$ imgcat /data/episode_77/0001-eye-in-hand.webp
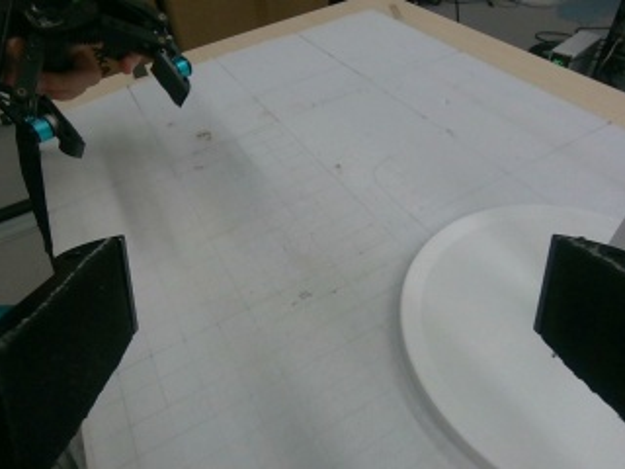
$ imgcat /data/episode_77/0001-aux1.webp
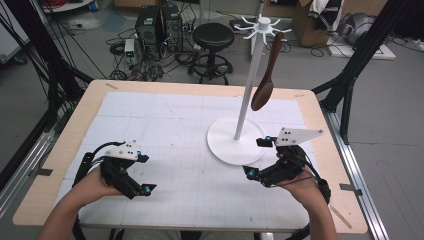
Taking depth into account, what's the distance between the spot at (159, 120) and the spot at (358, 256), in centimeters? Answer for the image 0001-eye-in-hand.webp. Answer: 30.3cm
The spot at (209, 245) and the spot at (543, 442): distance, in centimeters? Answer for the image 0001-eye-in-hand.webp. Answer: 25.5cm
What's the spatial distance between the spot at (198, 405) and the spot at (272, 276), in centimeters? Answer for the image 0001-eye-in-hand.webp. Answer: 10.4cm
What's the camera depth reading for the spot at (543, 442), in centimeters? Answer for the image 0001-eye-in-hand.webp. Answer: 22.1cm
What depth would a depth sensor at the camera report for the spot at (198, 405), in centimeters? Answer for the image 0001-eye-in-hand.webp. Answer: 25.4cm
